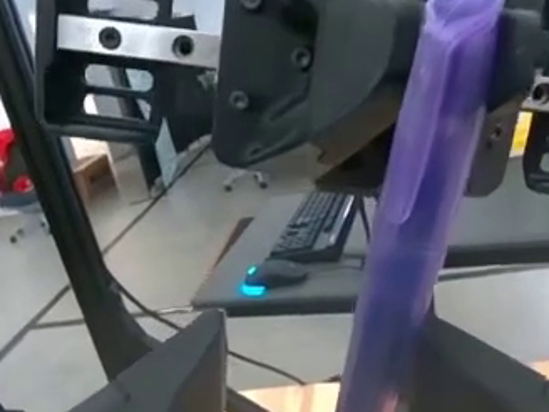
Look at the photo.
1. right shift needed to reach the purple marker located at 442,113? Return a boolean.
true
